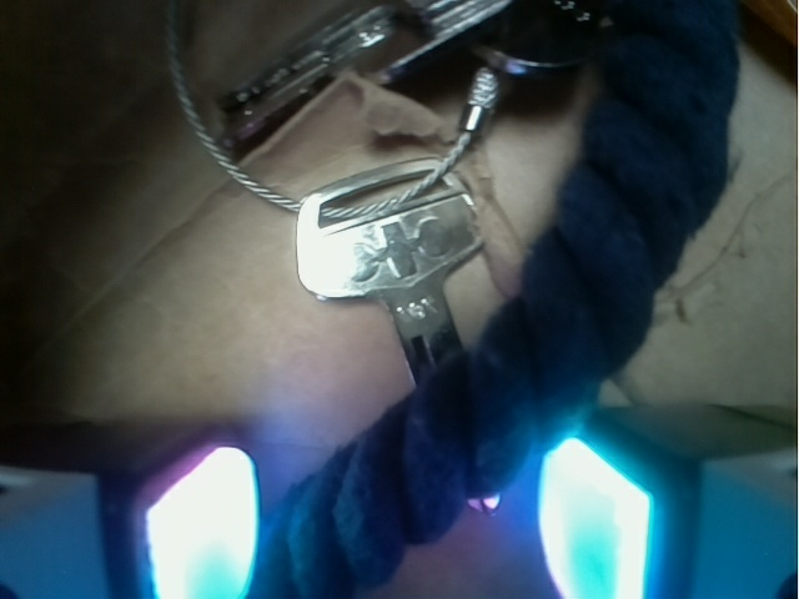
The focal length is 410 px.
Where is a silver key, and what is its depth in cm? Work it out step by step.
Position in the image: (395, 258)
Opposite edges: (361, 298), (459, 180)
Size in pixels = √((459 - 361)² + (298 - 180)²) = 153 px
Actual size ≈ 2.4 cm
Distance from the camera = focal length · actual size / size in pixels = 410 · 2.4 / 153 = 6.4 cm
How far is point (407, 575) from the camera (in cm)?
6.7
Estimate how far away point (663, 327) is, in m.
0.064
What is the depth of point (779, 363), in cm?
6.3
